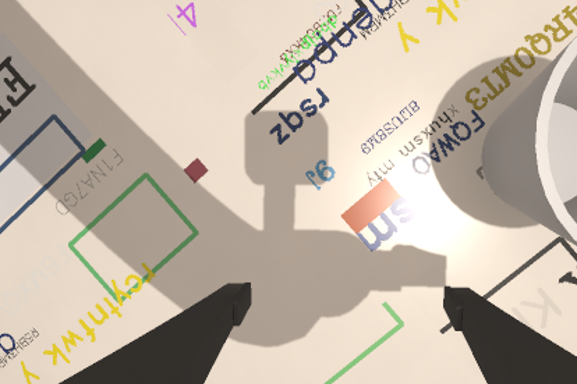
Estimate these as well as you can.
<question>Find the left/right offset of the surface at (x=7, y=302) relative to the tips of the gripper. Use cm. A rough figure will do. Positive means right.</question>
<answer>-18</answer>
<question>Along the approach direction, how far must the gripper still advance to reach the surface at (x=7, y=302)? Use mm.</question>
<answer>75</answer>
